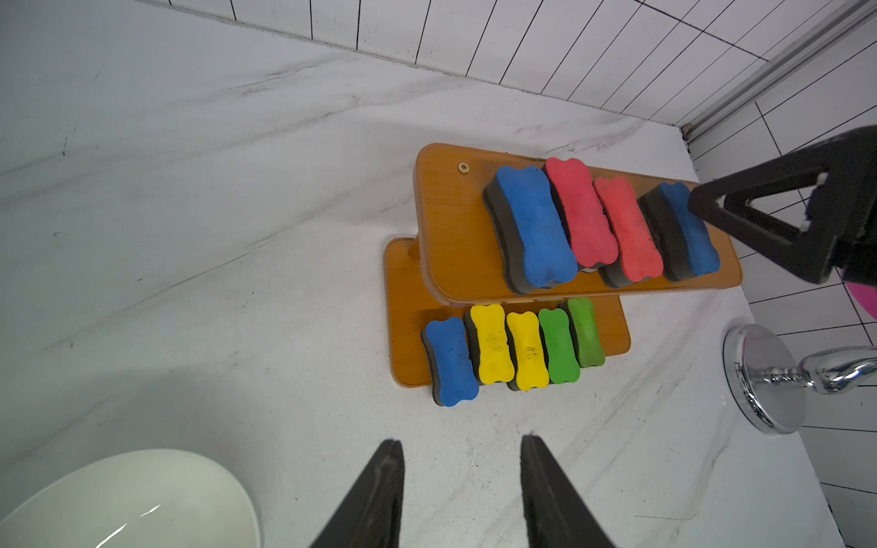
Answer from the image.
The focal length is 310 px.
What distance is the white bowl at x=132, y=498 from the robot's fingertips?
The fingertips are 24.5 centimetres from the white bowl at x=132, y=498.

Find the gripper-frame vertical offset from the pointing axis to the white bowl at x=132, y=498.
In the gripper frame, the vertical correction needed to align with the white bowl at x=132, y=498 is 12.0 centimetres down.

